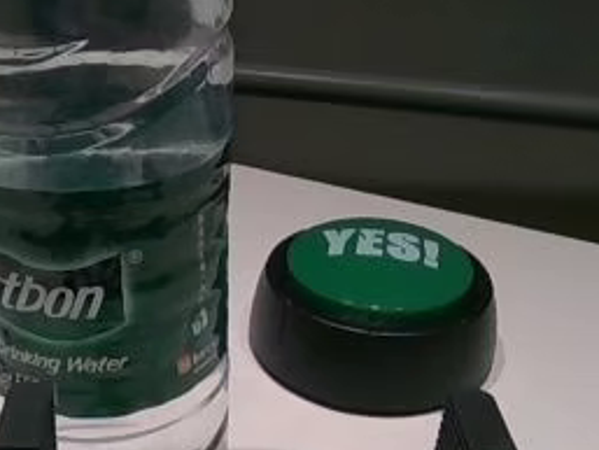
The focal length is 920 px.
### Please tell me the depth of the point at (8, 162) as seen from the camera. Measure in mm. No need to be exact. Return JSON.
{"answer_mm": 168}

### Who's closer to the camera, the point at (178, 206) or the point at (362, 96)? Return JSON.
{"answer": "point at (178, 206)"}

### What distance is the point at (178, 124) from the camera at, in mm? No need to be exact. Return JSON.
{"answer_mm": 175}

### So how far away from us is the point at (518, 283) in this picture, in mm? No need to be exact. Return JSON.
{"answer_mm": 384}

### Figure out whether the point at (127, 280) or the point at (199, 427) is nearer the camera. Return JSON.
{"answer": "point at (127, 280)"}

